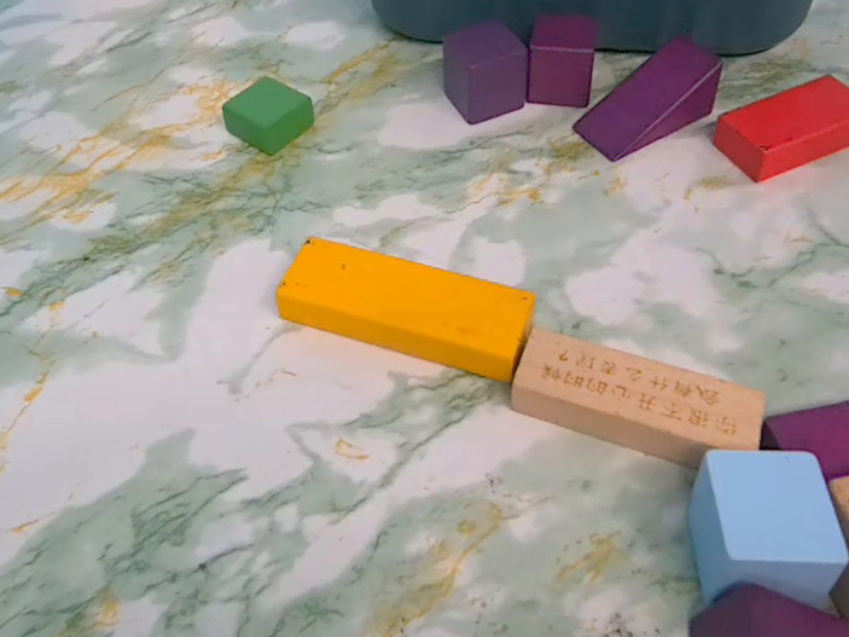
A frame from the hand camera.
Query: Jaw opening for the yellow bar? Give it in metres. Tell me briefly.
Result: About 0.032 meters.
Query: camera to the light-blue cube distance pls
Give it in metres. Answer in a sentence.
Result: It's about 0.212 meters away.
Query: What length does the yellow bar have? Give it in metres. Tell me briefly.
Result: Approximately 0.090 meters.
